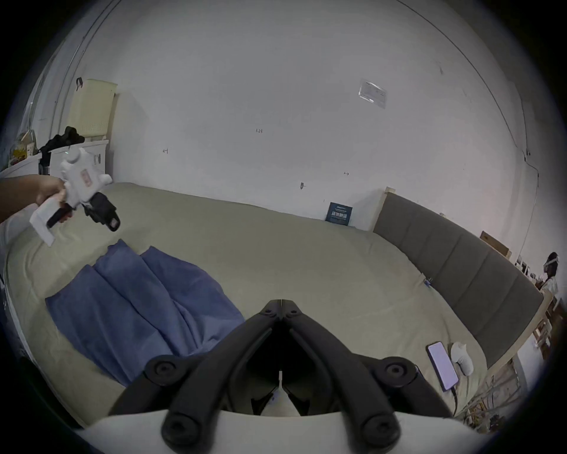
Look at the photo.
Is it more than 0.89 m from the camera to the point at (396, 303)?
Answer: no
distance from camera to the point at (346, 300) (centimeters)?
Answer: The camera is 42.4 cm from the point at (346, 300).
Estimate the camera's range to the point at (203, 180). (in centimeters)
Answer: Estimated at 100.2 cm.
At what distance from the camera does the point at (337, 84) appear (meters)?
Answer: Roughly 0.777 m.
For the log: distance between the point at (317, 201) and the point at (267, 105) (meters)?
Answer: They're about 0.691 m apart.
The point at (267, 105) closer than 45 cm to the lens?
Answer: no
